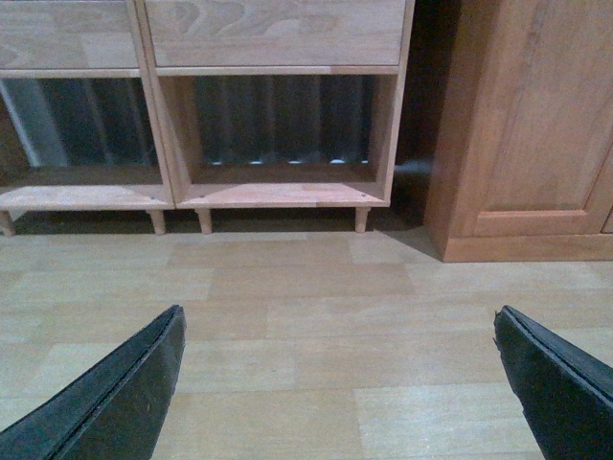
Going straight from the darker brown cabinet at x=517, y=126 to point x=376, y=143 covers 14.3 inches.
Of point x=40, y=155 and the darker brown cabinet at x=517, y=126, nearest the camera position is the darker brown cabinet at x=517, y=126.
From the lens, point x=93, y=291 is about 36.3 inches away.
As for point x=212, y=383 and point x=365, y=178, the farther away is point x=365, y=178.
The camera's distance to point x=556, y=390 comes out to 3.1 inches.
In the real scene, point x=40, y=155 and point x=426, y=197 are separated by 49.4 inches, point to point.
The distance from the camera to point x=426, y=197 is 42.8 inches.
